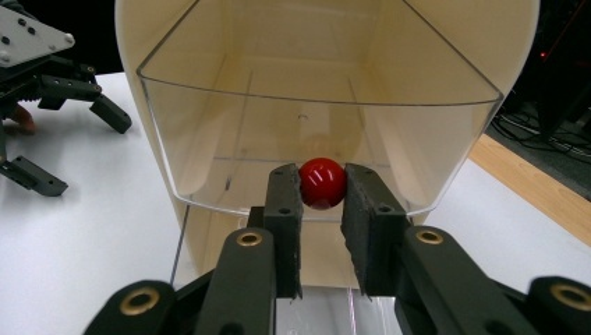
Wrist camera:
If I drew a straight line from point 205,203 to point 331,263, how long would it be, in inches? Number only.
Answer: 4.9
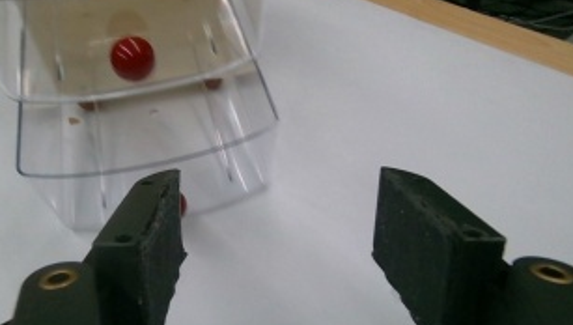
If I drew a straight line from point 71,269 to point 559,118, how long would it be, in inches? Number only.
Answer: 13.2
